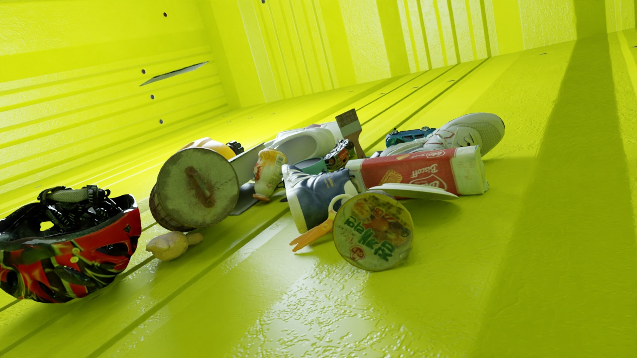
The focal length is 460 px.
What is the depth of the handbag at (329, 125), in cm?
116.6
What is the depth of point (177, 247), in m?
0.758
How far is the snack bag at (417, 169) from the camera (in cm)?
75.4
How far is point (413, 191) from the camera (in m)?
0.682
